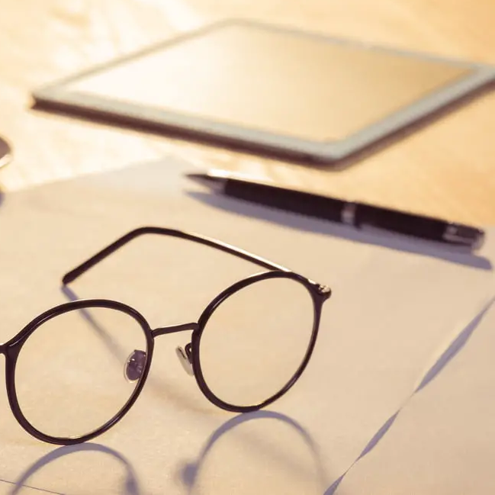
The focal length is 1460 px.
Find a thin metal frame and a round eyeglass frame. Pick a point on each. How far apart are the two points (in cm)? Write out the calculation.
Thin metal frame: pixel (117, 306), depth ~ 51.9 cm
Round eyeglass frame: pixel (150, 346), depth ~ 53.0 cm
Difference across the image ~ 1.9 cm
Depth difference = 53.0 - 51.9 = 1.1 cm
Total distance = sqrt(difference across the image**2 + depth difference**2) = sqrt(1.9**2 + 1.1**2) = 2.2 cm
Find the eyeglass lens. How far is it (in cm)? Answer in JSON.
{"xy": [79, 370], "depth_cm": 53.4}
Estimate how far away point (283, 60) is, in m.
0.88
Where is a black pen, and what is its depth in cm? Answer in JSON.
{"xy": [343, 209], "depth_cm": 66.5}
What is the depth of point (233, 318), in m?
0.58
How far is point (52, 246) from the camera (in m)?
0.63
